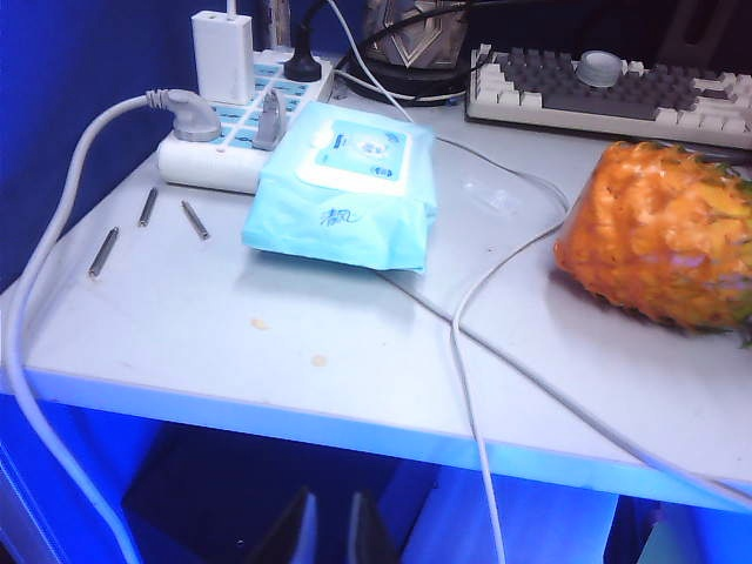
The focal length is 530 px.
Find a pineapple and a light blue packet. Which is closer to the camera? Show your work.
Pineapple: at (664, 241), depth ≈ 30.4 cm
Light blue packet: at (347, 189), depth ≈ 35.6 cm
Compare the depths: 30.4 < 35.6
Answer: pineapple
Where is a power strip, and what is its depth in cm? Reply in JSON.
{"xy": [225, 141], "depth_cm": 43.5}
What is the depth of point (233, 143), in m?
0.432
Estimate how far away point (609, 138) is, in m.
0.611
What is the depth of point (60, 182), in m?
0.375
